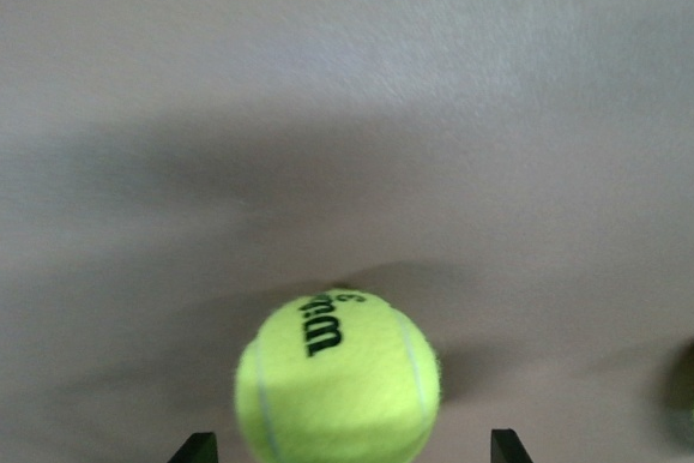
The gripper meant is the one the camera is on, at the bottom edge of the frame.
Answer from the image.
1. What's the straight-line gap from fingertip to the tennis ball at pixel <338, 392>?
4.1 cm
